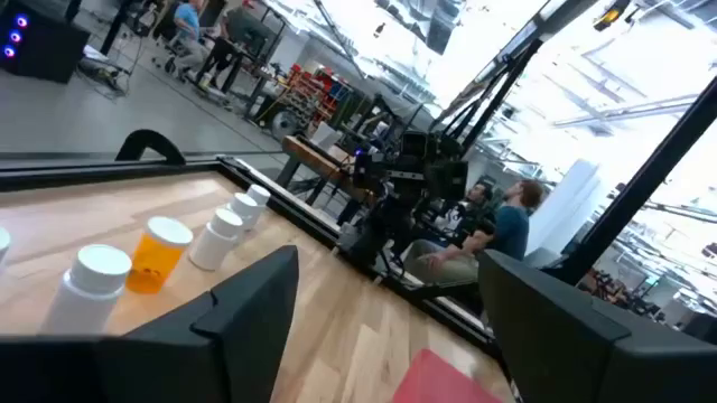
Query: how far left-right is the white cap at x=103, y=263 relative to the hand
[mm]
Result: It's 197 mm left.
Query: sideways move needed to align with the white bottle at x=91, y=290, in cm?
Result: That's 20.1 cm left.
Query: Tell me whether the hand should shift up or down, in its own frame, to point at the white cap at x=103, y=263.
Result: The gripper should go down.
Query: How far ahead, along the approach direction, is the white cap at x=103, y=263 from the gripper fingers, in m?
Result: About 0.132 m along the axis.
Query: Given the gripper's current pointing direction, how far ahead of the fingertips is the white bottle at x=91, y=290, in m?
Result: Roughly 0.120 m.
